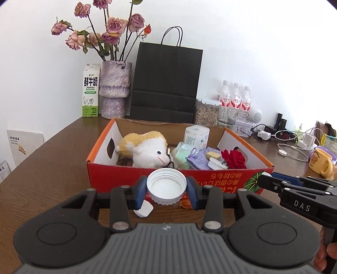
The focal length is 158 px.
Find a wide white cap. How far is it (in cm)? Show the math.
Pixel: (166, 186)
Opposite edges: (166, 167), (166, 205)
Apparent span = 205 − 167 = 38 px
Real span ≈ 3.3 cm
Depth = focal length × real span ÷ apparent span = 158 × 3.3 ÷ 38 = 13.7 cm
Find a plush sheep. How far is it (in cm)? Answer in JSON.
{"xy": [147, 151], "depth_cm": 26.2}
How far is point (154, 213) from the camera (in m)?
0.22
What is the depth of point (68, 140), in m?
0.40
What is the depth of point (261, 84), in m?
0.69
